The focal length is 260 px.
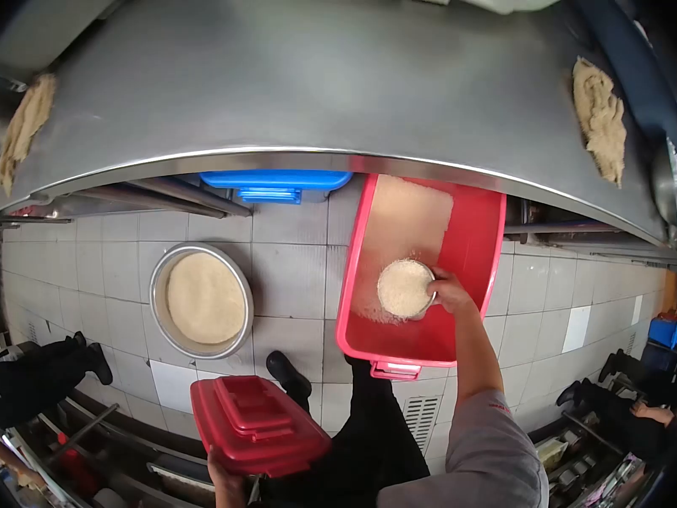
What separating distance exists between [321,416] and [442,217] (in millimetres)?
1018

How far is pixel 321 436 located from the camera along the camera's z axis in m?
0.538

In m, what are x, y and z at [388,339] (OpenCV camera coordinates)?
(0.143, 0.242, 0.703)

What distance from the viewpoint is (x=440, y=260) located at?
745 mm

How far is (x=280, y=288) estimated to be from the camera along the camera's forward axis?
3.431 ft

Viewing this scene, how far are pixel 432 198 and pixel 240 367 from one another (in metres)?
1.054

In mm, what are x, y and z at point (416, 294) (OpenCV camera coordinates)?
(164, 83, 526)

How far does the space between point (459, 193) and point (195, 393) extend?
101.4 cm

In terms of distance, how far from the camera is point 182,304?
942 mm

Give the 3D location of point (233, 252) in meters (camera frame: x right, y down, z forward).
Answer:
(-0.438, -0.009, 1.024)

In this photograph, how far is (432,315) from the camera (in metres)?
0.791

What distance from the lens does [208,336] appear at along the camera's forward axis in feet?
3.266

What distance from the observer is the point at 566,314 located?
1.057m

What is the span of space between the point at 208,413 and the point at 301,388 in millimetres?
502

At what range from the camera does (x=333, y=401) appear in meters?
1.074

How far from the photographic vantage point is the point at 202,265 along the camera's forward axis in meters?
0.958

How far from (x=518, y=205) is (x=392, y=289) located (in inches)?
30.65
